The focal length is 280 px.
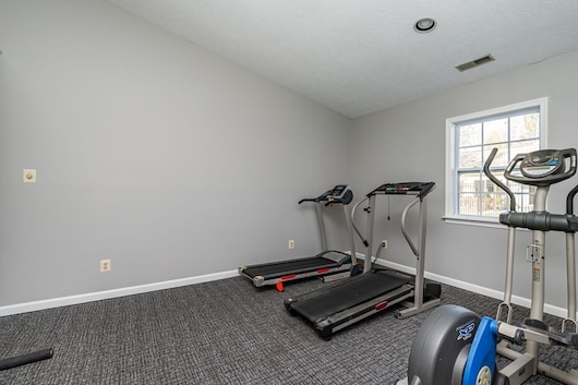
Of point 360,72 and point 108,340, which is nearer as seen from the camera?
point 108,340

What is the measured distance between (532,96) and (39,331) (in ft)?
16.3

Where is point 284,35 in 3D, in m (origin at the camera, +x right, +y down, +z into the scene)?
(-0.04, -1.72, 3.05)

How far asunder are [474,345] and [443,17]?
2.50 meters

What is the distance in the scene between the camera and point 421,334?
1.34 metres

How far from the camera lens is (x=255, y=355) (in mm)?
2046

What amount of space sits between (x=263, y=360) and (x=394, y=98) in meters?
3.58

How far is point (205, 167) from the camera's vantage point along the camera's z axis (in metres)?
3.63

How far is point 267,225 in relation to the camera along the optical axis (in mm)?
4086

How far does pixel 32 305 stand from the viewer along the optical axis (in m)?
2.75

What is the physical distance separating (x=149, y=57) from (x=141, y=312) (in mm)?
2794

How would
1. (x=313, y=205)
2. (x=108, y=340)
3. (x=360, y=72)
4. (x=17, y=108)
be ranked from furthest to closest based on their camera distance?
1. (x=313, y=205)
2. (x=360, y=72)
3. (x=17, y=108)
4. (x=108, y=340)

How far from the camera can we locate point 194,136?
3.55 m

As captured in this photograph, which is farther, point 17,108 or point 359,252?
point 359,252

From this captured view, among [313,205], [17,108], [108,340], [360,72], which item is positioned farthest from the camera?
[313,205]

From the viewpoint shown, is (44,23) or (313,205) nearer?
(44,23)

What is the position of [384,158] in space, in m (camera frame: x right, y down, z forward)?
(1.49, -0.53, 4.27)

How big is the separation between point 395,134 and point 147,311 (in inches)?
150

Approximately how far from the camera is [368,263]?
336 cm

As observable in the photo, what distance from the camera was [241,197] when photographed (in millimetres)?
3876

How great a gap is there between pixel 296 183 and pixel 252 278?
1.62 meters

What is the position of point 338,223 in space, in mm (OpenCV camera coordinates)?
(865, 523, 4769)

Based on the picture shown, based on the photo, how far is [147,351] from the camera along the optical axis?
210cm
